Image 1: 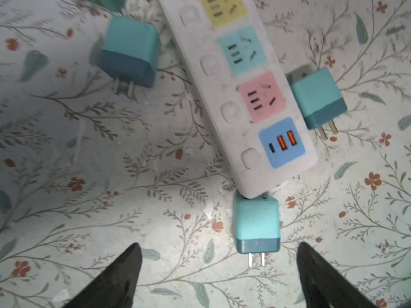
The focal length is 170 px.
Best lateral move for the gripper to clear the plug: left.
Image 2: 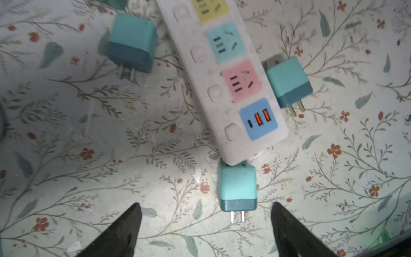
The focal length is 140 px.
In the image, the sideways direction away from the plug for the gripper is left.
